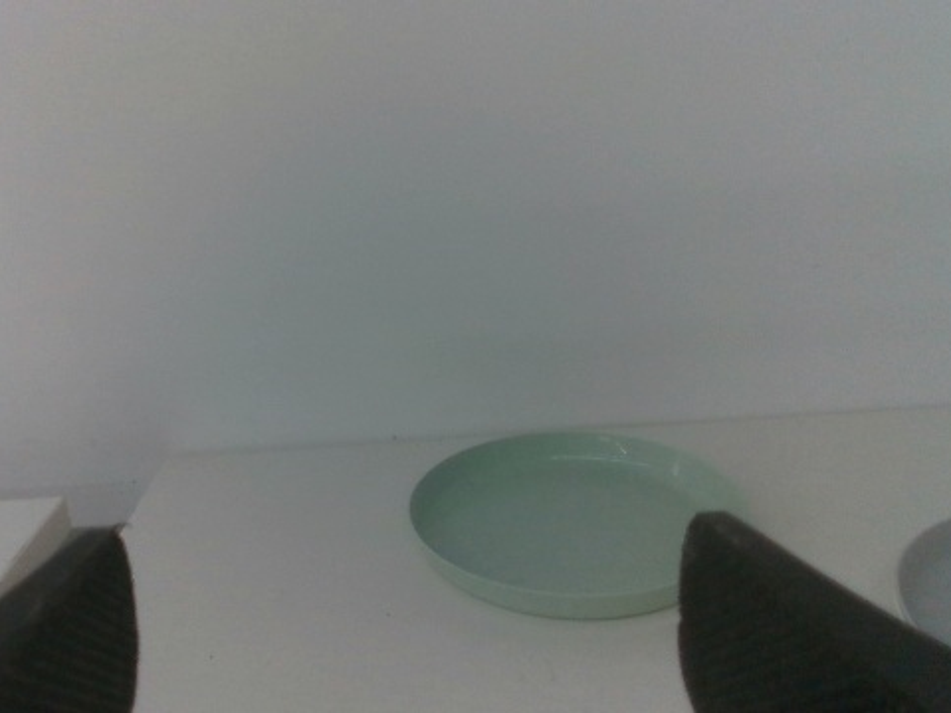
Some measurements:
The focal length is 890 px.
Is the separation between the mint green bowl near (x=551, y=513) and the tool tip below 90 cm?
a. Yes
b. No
a
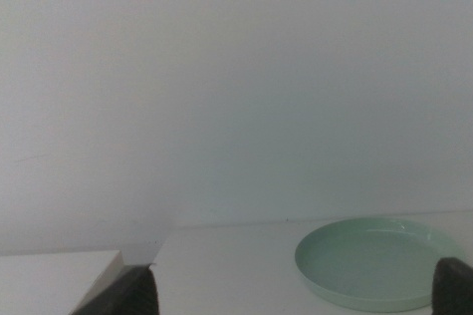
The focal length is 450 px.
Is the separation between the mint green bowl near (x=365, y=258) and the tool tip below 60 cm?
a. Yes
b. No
a
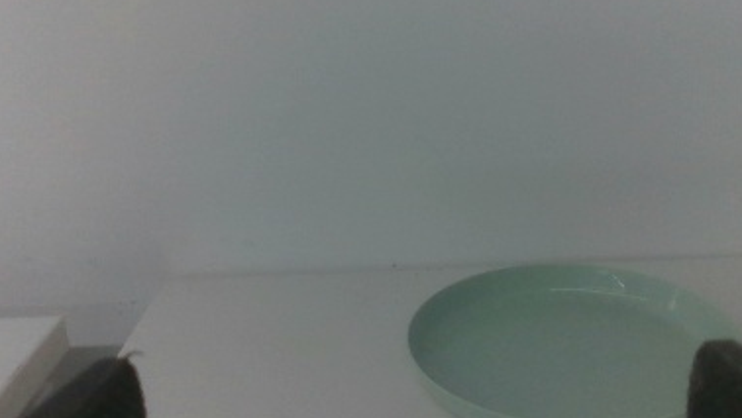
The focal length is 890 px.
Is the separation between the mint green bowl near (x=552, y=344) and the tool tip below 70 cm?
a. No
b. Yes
b
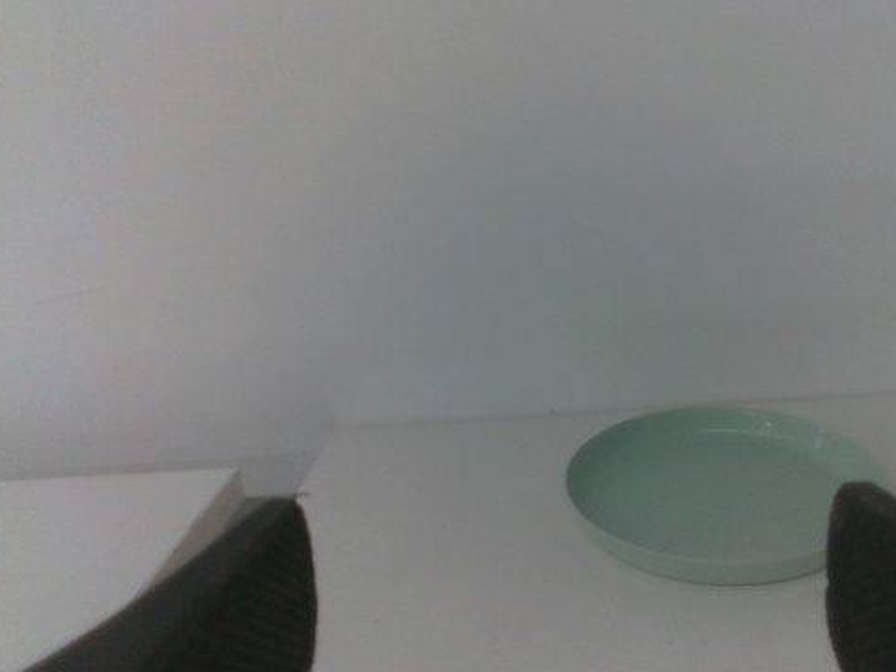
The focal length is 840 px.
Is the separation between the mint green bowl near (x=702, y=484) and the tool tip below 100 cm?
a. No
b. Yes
b
